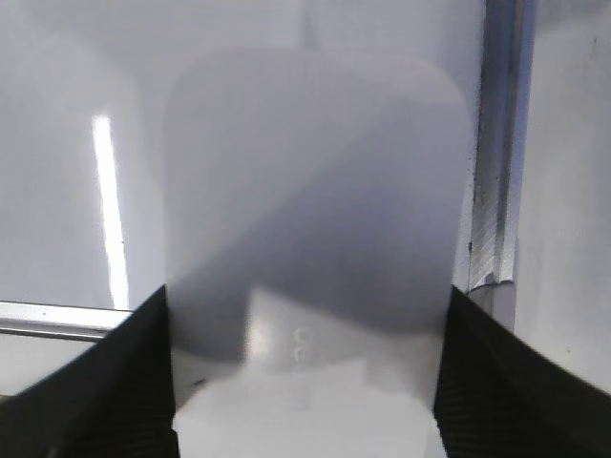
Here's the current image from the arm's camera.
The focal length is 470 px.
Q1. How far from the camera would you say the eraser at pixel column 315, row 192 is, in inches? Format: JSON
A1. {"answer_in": 3.7}

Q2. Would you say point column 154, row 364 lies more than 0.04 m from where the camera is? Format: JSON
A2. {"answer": true}

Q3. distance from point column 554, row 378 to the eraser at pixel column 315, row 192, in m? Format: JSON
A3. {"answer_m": 0.053}

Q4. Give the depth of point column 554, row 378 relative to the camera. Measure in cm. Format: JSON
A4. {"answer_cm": 7.6}

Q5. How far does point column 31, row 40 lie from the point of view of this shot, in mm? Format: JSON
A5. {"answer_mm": 225}

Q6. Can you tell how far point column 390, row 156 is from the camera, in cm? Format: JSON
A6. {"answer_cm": 9.4}

